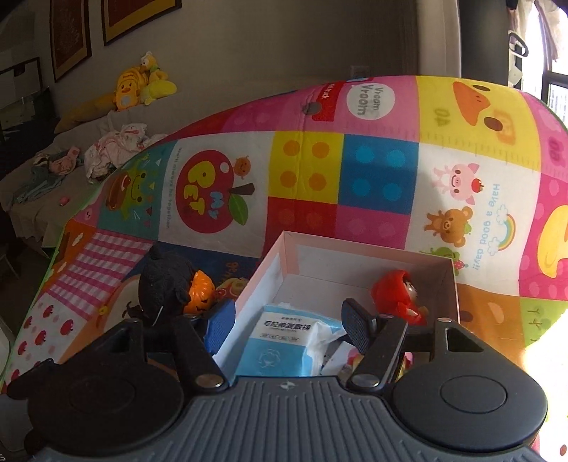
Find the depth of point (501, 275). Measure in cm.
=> 29.1 centimetres.
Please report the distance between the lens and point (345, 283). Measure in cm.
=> 30.5 centimetres.
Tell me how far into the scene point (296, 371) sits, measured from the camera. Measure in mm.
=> 181 millimetres.
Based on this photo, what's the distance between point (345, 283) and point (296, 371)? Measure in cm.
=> 14.6 centimetres.
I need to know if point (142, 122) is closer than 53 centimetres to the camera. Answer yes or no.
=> No.
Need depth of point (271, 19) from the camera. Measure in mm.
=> 849 millimetres.
